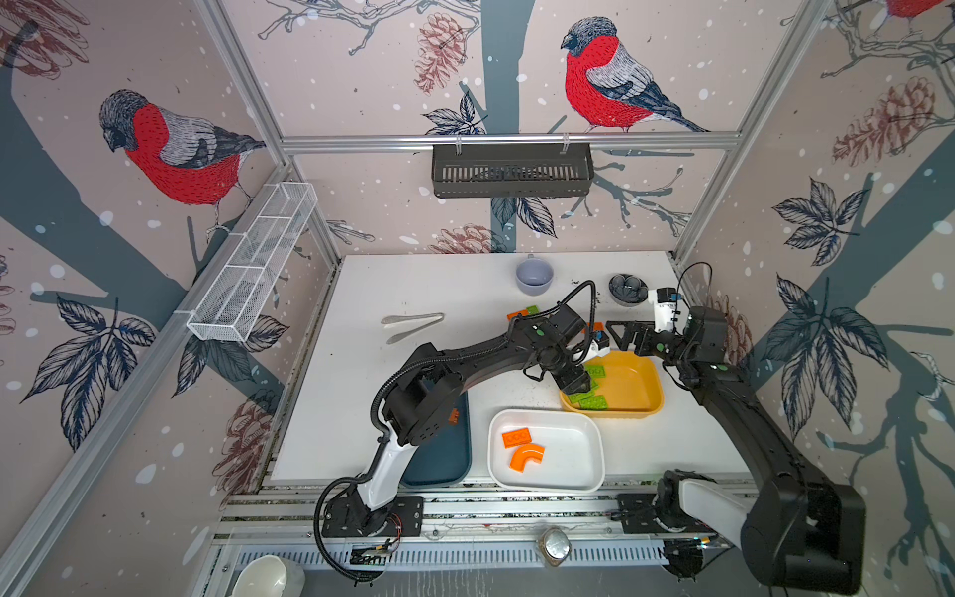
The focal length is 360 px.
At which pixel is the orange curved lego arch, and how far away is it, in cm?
(533, 451), 82.5 cm
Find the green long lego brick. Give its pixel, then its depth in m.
(599, 401), 0.898 m
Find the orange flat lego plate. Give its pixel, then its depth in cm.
(521, 436), 84.9 cm
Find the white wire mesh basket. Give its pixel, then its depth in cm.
(251, 276), 77.6 cm
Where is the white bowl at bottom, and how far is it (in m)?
(258, 577), 0.656 m
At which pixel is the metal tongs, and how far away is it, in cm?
(440, 316), 108.6 cm
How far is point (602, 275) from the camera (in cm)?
118.0
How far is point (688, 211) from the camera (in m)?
1.160
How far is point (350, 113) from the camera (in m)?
0.924
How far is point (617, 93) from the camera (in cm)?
90.8
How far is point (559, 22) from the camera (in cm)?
80.0
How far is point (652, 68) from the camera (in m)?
0.863
